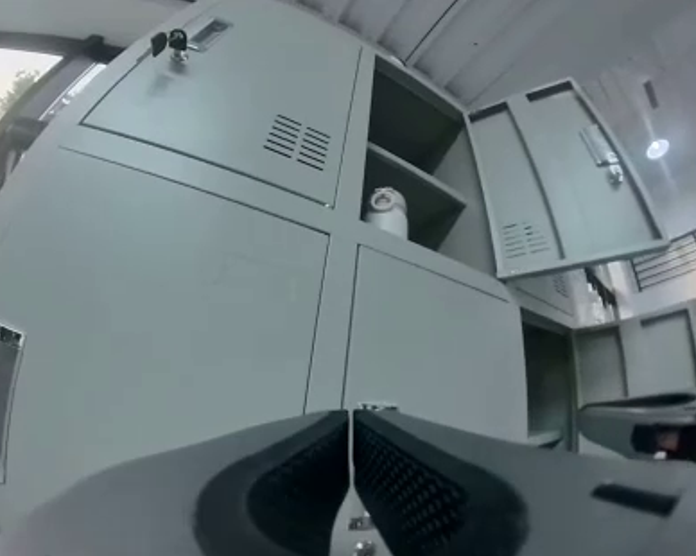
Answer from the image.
Depth reading at the cup at (x=386, y=212)?
[A] 55 cm
[B] 38 cm
[C] 81 cm
[D] 26 cm
Answer: [B]
Can you tell how much farther the camera is from the spot at pixel (x=234, y=192) than from the spot at pixel (x=440, y=442)?
[A] 14 cm
[B] 61 cm
[C] 125 cm
[D] 30 cm
Answer: [A]
Where along the depth axis is the spot at pixel (x=542, y=427), counting from the camera?
[A] 50 cm
[B] 27 cm
Answer: [A]
For this image, determine the depth of the spot at pixel (x=329, y=433).
[A] 9 cm
[B] 3 cm
[C] 5 cm
Answer: [A]
Which is closer: the spot at pixel (x=323, y=253), the spot at pixel (x=151, y=217)?
[A] the spot at pixel (x=323, y=253)
[B] the spot at pixel (x=151, y=217)
Answer: [B]
How far off is the spot at pixel (x=210, y=61) from whoever took this picture?
[A] 9 cm
[B] 15 cm
[C] 25 cm
Answer: [C]
Work out how far the cup at (x=386, y=212) is from the spot at pixel (x=234, y=192).
[A] 15 cm
[B] 34 cm
[C] 22 cm
Answer: [C]
